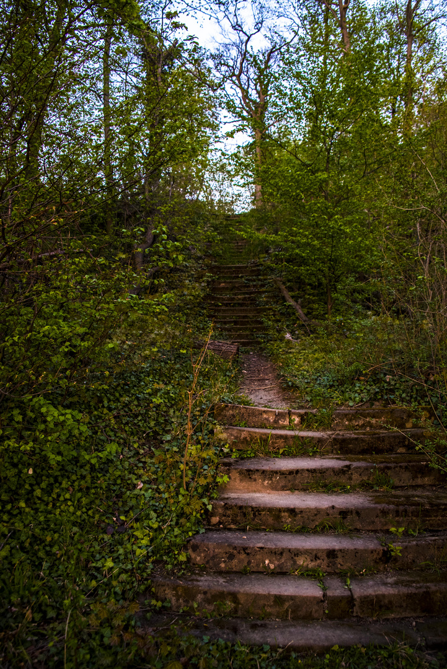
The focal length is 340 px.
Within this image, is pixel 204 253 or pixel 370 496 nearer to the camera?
pixel 370 496

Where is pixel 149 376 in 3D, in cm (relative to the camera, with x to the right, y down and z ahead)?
(-108, 61, 495)

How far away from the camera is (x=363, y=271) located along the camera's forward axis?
8.87 m

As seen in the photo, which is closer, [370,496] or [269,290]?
[370,496]

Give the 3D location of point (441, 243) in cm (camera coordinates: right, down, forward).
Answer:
(300, -126, 467)

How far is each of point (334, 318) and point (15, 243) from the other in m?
6.92

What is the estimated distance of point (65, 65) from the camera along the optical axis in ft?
9.60

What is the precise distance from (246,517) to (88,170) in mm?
3474

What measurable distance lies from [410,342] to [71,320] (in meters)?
4.28

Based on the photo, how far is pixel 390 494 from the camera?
3.26 m

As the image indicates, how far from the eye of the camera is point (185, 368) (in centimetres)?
570

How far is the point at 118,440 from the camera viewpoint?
3721 mm

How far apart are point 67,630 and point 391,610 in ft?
7.21

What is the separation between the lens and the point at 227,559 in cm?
274

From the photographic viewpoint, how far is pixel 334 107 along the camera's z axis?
7.14m

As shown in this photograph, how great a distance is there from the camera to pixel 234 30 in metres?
17.1

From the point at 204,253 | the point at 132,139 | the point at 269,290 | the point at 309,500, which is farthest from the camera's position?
the point at 204,253

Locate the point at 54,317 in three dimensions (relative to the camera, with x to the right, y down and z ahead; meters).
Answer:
(-1.59, -0.16, 3.19)

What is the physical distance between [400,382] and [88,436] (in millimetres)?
4070

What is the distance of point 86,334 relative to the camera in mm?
3488

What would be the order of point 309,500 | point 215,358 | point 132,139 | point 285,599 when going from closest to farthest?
point 285,599 < point 309,500 < point 132,139 < point 215,358

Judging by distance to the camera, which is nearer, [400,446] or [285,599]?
[285,599]

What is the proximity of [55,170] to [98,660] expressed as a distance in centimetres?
398
